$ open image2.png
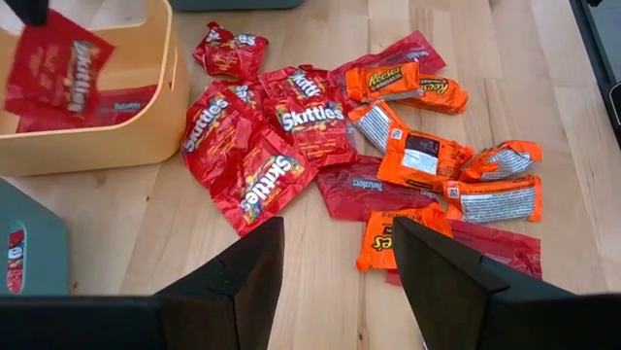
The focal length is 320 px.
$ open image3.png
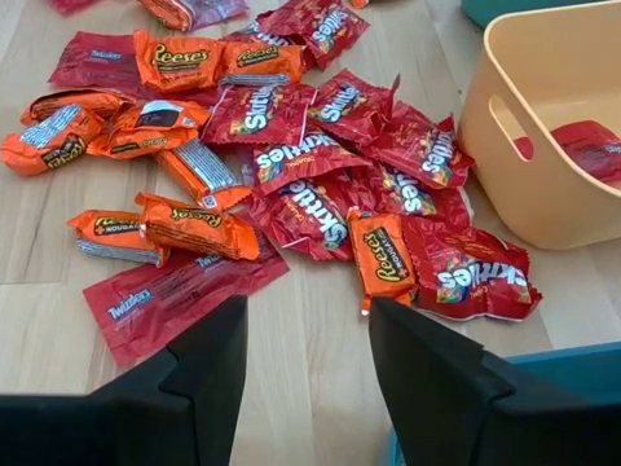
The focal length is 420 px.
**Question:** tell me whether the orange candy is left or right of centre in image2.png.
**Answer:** right

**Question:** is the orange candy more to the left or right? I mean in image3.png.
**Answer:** left

